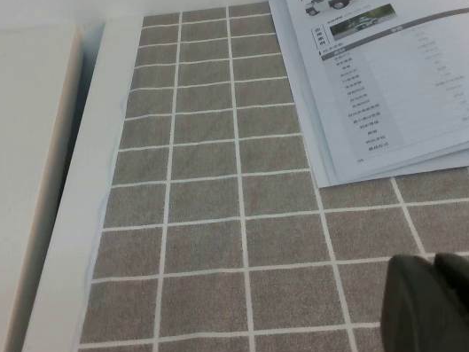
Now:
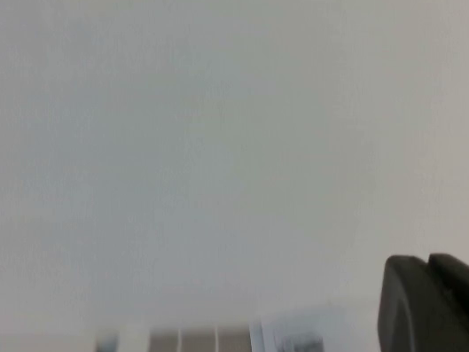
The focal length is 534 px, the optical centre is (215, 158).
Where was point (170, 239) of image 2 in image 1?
out of view
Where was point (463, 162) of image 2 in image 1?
out of view
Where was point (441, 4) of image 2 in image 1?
out of view
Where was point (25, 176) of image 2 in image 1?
out of view
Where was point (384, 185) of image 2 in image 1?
out of view
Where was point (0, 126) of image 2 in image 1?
out of view
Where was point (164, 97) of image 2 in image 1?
out of view
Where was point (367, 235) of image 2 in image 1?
out of view
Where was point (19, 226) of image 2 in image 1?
out of view
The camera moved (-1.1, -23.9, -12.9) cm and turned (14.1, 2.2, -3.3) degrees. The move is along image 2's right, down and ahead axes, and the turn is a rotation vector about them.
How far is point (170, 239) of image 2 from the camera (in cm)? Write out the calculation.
Match in image 1: out of view, so can't triangulate
Depth ≈ 58.9 cm
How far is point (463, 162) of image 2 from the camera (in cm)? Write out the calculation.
Match in image 1: out of view, so can't triangulate
Depth ≈ 55.1 cm
